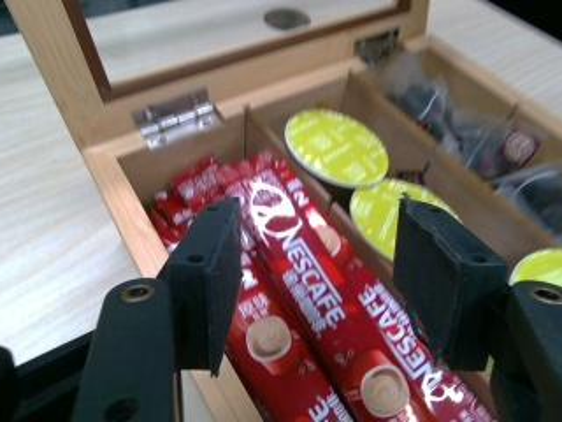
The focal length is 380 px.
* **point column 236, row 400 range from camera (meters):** 0.11
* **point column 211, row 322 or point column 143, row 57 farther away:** point column 143, row 57
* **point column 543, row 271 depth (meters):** 0.14
